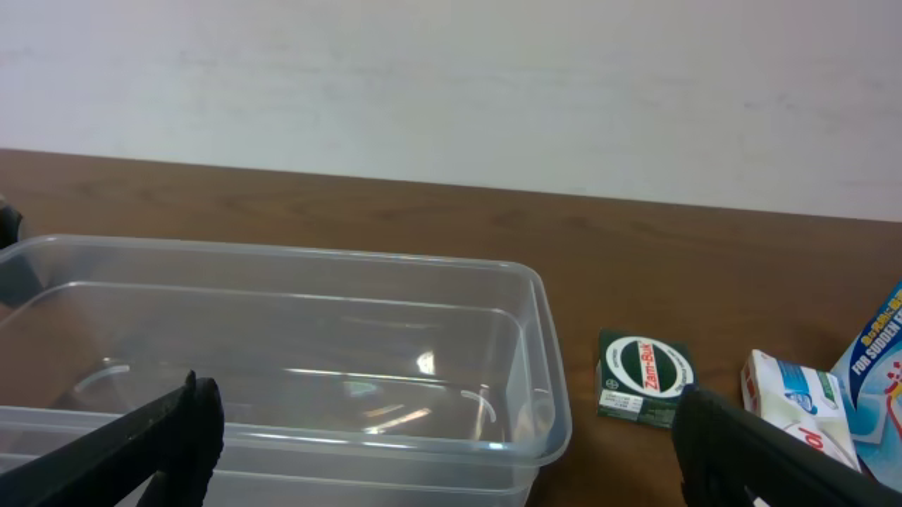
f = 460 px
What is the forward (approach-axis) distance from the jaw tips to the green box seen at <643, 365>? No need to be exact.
I'd say 17 cm.
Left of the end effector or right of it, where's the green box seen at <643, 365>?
Right for the green box seen at <643, 365>.
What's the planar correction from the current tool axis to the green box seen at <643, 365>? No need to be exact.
It's 13 cm right and 12 cm down in the gripper's frame.
